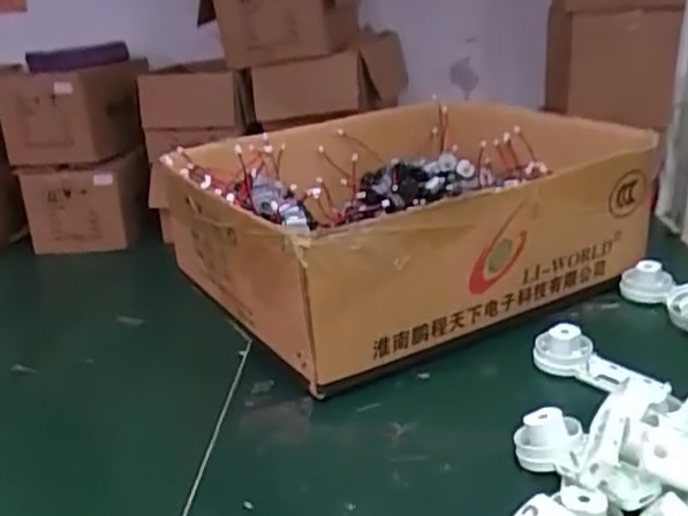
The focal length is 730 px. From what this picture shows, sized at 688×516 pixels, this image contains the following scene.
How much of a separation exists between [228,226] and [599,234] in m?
0.30

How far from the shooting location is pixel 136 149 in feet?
9.25

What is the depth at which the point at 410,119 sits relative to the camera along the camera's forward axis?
32.20 inches

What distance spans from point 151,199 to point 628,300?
241.1 centimetres

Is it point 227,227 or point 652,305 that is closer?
point 227,227

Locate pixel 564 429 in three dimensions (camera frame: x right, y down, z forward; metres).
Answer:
(0.128, 0.100, 0.428)

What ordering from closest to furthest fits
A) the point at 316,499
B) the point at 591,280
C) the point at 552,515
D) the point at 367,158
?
the point at 552,515
the point at 316,499
the point at 591,280
the point at 367,158

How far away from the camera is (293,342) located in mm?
505

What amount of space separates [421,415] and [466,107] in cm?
42.9

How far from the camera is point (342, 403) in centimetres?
50.4

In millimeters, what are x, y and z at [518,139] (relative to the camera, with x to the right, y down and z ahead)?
(165, -112, 696)

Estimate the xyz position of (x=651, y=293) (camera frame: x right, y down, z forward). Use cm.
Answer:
(25.7, 2.9, 61.5)

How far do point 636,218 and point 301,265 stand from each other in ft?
1.06

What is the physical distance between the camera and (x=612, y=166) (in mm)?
587

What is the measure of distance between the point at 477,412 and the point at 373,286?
0.353 feet

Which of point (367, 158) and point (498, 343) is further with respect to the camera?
point (367, 158)

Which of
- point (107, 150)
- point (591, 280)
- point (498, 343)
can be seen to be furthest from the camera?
point (107, 150)

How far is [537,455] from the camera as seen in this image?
0.42 meters

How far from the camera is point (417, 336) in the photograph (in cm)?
52.8

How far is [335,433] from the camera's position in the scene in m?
0.47

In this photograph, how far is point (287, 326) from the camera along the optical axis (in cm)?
50.4

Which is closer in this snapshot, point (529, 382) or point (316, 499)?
point (316, 499)

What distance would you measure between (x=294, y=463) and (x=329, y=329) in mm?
93
